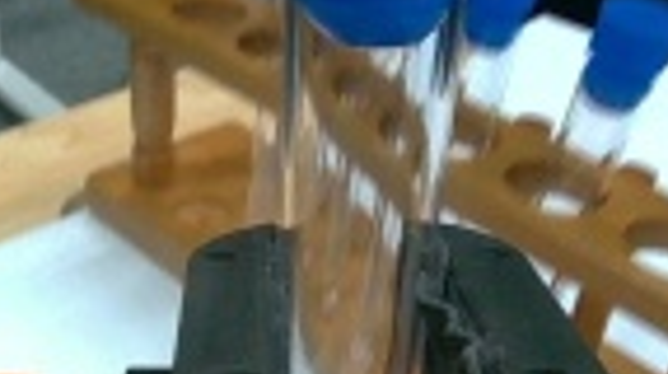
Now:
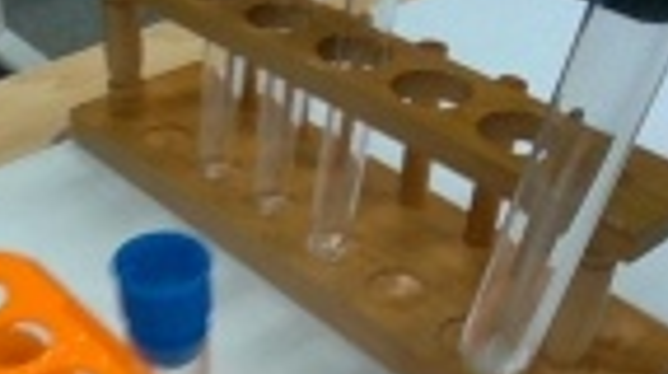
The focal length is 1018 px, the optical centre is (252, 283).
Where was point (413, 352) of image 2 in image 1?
out of view
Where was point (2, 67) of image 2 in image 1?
[0, 102]
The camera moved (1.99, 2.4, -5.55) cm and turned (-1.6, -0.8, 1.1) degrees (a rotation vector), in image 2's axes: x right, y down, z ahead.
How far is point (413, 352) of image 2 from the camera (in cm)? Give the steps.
Same point in image 1: out of view, so can't triangulate
Depth ≈ 30.0 cm
